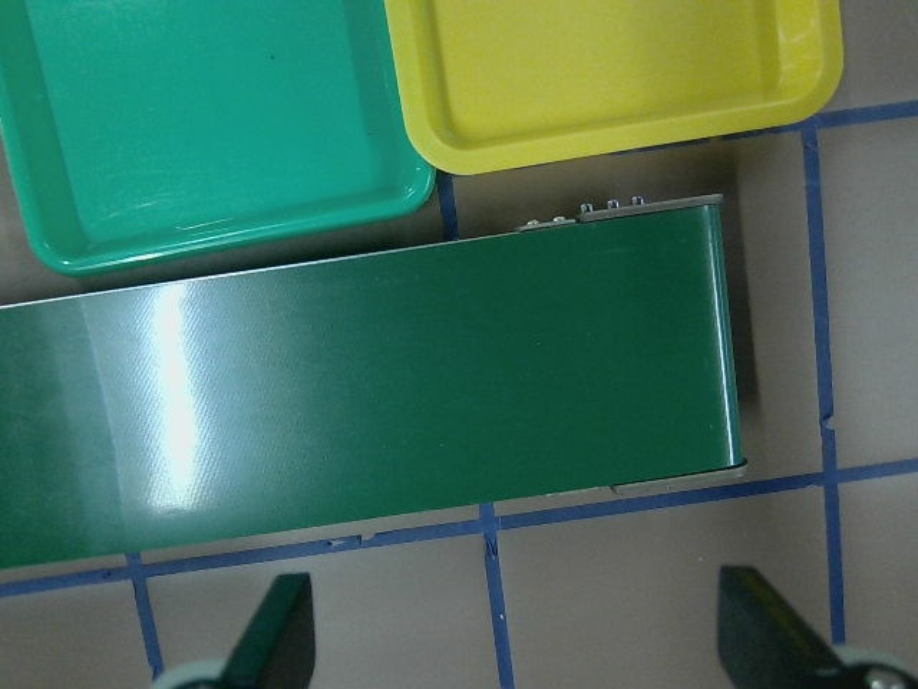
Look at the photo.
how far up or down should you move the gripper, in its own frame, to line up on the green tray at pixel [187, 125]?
It's 165mm up.
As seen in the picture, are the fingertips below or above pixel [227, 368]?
The fingertips appear below pixel [227, 368] in the picture.
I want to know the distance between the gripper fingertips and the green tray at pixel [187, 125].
About 372mm from the green tray at pixel [187, 125].
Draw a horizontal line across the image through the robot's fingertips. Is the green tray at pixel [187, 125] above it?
Yes.
